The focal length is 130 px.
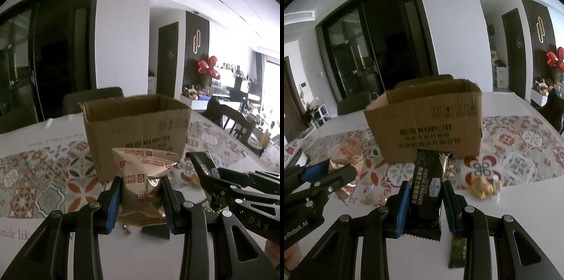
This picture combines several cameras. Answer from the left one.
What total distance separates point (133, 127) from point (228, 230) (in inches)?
8.46

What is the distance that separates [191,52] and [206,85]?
814 millimetres

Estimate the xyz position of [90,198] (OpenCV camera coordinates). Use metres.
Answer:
(-0.106, 0.124, 0.250)

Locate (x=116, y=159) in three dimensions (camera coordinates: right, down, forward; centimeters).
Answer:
(-2.2, 1.8, 12.3)

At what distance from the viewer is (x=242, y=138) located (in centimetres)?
54.0

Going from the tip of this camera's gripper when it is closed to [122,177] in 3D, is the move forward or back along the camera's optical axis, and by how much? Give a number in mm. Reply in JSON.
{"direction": "back", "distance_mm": 22}

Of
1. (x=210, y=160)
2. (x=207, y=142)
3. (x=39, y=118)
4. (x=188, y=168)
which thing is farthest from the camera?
(x=39, y=118)

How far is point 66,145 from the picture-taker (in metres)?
0.412

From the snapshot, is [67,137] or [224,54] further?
[224,54]

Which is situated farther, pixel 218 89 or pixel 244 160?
pixel 218 89

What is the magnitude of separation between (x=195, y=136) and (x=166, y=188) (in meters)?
0.429

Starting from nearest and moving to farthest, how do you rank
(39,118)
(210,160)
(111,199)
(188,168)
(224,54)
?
(111,199) < (210,160) < (188,168) < (39,118) < (224,54)

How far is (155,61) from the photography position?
10.630ft

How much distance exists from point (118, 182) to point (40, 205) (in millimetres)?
264

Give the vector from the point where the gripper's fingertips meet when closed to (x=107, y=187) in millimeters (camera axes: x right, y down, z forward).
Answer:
(-74, 65, 150)

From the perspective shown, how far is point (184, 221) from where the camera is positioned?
0.064m

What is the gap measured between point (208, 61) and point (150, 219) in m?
3.203

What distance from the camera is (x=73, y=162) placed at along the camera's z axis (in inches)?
13.52

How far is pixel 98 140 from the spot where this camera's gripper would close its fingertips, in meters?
0.127

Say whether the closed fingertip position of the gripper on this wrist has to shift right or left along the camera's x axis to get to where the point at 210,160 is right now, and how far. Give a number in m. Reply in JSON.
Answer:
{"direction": "right", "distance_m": 0.102}

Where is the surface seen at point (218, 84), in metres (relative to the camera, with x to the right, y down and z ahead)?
(1.928, -1.378, 2.638)

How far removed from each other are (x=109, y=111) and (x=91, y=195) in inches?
8.65

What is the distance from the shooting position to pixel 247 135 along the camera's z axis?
52.7 centimetres

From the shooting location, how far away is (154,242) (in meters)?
0.177

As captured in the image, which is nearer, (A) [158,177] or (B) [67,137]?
(A) [158,177]

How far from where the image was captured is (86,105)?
1.034ft

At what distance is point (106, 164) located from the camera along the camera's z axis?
0.260 m
